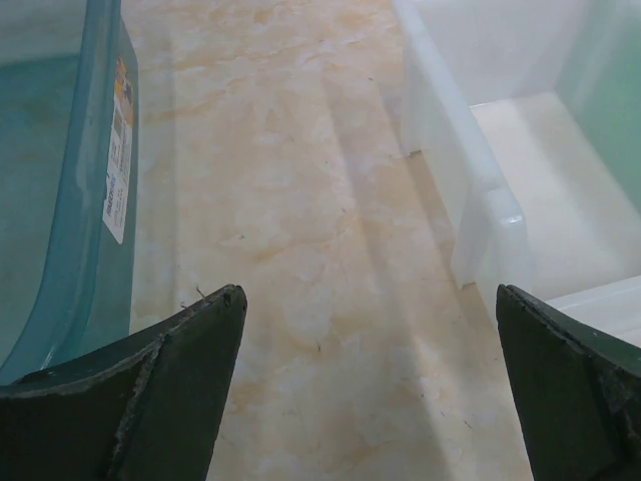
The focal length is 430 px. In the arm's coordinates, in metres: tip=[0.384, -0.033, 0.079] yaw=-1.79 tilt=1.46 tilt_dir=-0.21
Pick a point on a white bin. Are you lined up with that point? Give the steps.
White bin: pixel (599, 139)
Spot straight below the gripper: (379, 357)
Gap right in the picture: about 0.129 m
Gap up in the picture: about 0.121 m
Picture right, in the arm's axes = (cos(yaw), sin(yaw)) = (cos(-1.79), sin(-1.79)) = (-0.217, -0.976)
Picture up, in the arm's axes = (-sin(yaw), cos(yaw)) = (0.976, -0.217)
Move = gap right * picture right + gap up * picture up = 0.129 * (-0.217, -0.976) + 0.121 * (0.976, -0.217) = (0.090, -0.152) m
Target = tip + move = (0.384, -0.033) + (0.090, -0.152) = (0.474, -0.185) m
Length of the move = sqrt(0.090^2 + (-0.152)^2) = 0.177 m
Lined up (within 0.02 m)? 0.177 >= 0.02, so no
